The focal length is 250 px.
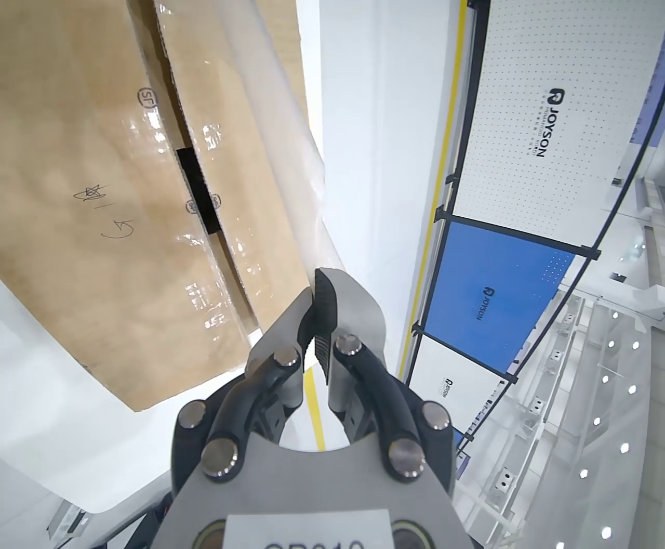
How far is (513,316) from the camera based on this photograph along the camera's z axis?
7.018ft

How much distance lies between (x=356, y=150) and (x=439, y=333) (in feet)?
7.703

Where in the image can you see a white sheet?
(280,155)

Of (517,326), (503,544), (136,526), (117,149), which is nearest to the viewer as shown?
(117,149)

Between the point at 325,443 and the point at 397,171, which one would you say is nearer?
the point at 397,171

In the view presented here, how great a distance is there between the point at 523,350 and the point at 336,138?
95.16 inches

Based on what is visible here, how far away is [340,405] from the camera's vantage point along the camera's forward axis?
8.5 centimetres

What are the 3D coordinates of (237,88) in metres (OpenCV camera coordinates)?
(-0.059, -0.127, 0.164)

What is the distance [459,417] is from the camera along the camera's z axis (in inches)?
125.24

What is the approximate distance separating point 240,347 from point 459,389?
3.471 metres

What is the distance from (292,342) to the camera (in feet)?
0.292

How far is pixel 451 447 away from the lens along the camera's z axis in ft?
0.199

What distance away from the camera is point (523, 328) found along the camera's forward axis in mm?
2109

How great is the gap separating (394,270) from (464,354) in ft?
4.784

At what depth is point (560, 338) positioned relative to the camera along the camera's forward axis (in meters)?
5.304

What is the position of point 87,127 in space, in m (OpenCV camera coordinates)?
(-0.128, -0.081, 0.125)

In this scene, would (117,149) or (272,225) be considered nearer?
(117,149)

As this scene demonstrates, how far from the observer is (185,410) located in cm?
6.9
